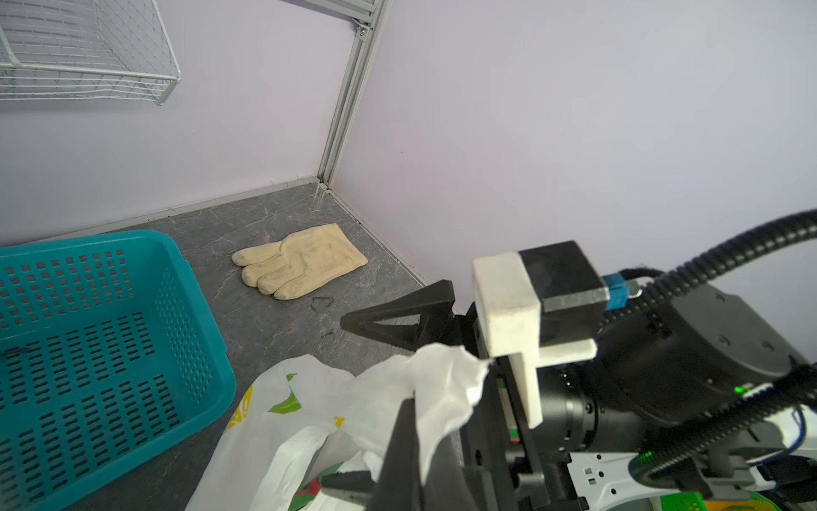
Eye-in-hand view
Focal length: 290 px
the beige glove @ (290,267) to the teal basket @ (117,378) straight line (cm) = 27.2
